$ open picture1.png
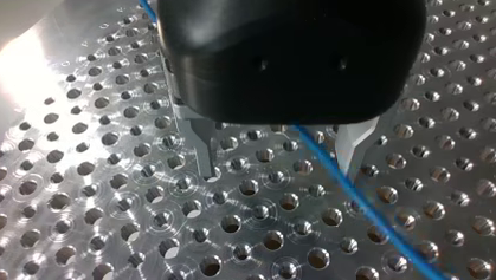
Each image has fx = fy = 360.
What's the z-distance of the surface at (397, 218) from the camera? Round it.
The surface at (397, 218) appears at a camera distance of 6 inches.

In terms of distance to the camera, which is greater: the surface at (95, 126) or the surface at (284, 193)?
In this photo, of the surface at (95, 126) and the surface at (284, 193), the more distant one is the surface at (95, 126).

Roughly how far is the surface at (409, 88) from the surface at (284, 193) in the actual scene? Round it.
distance from the surface at (409, 88) to the surface at (284, 193) is roughly 4 inches

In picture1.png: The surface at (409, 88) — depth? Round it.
The depth of the surface at (409, 88) is 8 inches.

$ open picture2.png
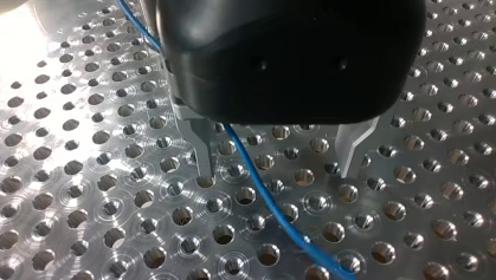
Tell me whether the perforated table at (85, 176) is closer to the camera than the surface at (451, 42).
Yes

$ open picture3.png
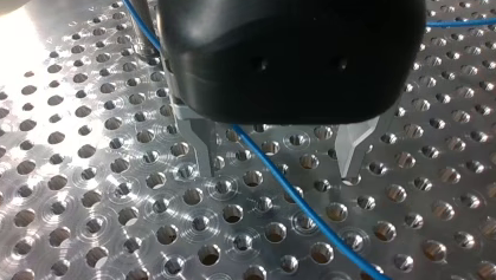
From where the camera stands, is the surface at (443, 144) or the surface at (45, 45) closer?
Of the two, the surface at (443, 144) and the surface at (45, 45), the one nearest the camera is the surface at (443, 144).

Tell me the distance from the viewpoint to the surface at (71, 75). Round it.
The surface at (71, 75) has a depth from the camera of 8 inches.

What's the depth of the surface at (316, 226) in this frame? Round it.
From the lens, the surface at (316, 226) is about 6 inches away.

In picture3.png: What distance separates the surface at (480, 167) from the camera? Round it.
The depth at the surface at (480, 167) is 7 inches.

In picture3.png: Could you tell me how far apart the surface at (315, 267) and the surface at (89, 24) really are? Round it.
The direct distance between the surface at (315, 267) and the surface at (89, 24) works out to 8 inches.

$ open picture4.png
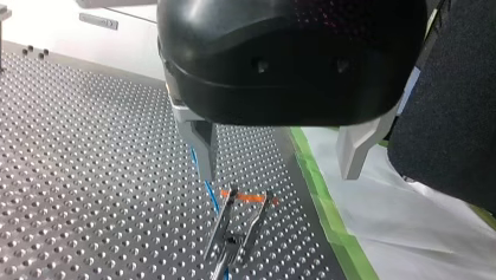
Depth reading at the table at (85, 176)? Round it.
The table at (85, 176) is at a depth of 18 inches.

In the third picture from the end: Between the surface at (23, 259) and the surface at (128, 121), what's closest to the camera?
Between the surface at (23, 259) and the surface at (128, 121), the lens is nearest to the surface at (23, 259).

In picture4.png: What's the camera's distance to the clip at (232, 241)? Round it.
The z-distance from the camera to the clip at (232, 241) is 10 inches.

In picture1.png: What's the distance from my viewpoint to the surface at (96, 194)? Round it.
The depth at the surface at (96, 194) is 7 inches.

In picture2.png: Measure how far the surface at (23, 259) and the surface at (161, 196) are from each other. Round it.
The vector from the surface at (23, 259) to the surface at (161, 196) has a length of 2 inches.

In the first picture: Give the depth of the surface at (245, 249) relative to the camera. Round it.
The surface at (245, 249) lies at roughly 6 inches from the camera.

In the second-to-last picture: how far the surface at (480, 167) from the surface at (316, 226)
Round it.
A straight line from the surface at (480, 167) to the surface at (316, 226) would be 3 inches long.

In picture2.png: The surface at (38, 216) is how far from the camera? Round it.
The surface at (38, 216) lies at roughly 6 inches from the camera.

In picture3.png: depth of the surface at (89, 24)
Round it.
The range from the camera to the surface at (89, 24) is 10 inches.

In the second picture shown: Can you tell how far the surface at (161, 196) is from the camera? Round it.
The surface at (161, 196) sits 6 inches from the camera.

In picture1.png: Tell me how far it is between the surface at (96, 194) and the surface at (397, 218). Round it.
The distance of the surface at (96, 194) from the surface at (397, 218) is about 5 inches.

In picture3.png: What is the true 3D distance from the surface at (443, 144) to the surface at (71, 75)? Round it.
The surface at (71, 75) lies at a distance from the surface at (443, 144) of about 8 inches.

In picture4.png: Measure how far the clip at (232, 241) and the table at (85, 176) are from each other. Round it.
The clip at (232, 241) and the table at (85, 176) are 11 inches apart.

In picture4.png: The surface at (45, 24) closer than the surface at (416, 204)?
No

